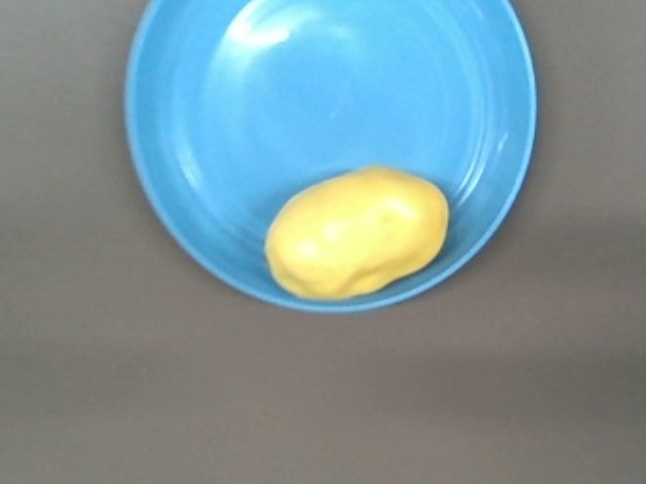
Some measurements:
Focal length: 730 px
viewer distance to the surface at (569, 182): 37.7 centimetres
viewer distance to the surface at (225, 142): 38.3 centimetres
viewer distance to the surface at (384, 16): 36.3 centimetres
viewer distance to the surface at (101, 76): 38.6 centimetres
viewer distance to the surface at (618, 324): 39.1 centimetres
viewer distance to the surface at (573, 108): 37.0 centimetres
